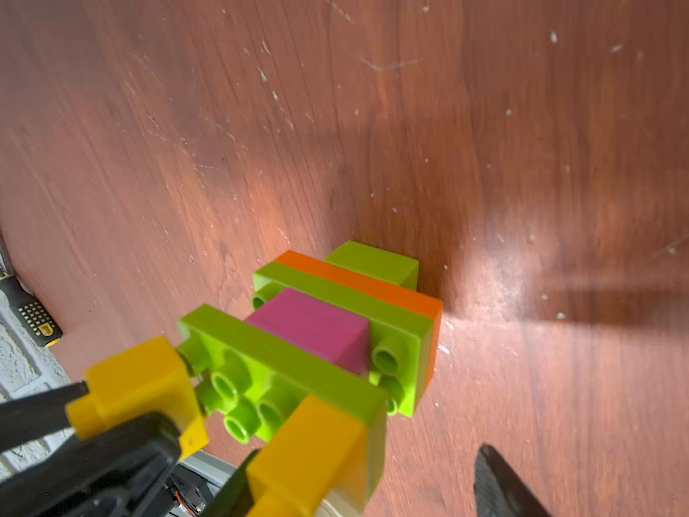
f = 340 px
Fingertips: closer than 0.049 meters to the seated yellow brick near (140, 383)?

No

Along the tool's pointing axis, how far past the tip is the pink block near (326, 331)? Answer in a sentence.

Along the gripper's pointing direction, the pink block near (326, 331) lies ahead of the fingertips by 16 millimeters.

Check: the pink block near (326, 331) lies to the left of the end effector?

Yes

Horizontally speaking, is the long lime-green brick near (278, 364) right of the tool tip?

No

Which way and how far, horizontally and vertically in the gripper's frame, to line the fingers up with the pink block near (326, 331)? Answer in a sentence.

The in-plane displacement from the gripper axis to the pink block near (326, 331) amounts to 15 millimeters left and 32 millimeters up.

